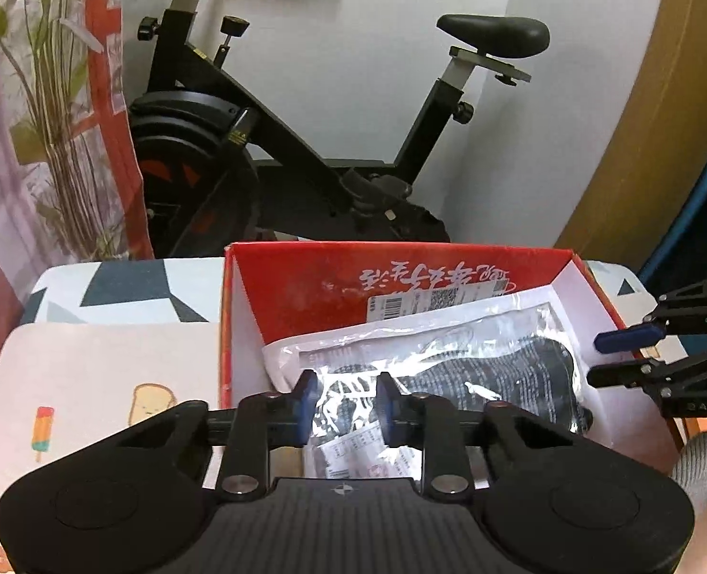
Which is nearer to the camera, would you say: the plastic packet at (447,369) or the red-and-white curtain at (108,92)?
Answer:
the plastic packet
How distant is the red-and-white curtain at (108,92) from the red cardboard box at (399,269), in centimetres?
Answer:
53.4 cm
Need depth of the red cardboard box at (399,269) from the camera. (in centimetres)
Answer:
25.9 cm
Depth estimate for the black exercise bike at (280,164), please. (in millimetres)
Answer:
752 mm
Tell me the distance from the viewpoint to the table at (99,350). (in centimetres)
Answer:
27.2 cm
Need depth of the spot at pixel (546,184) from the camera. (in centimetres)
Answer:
72.4 cm
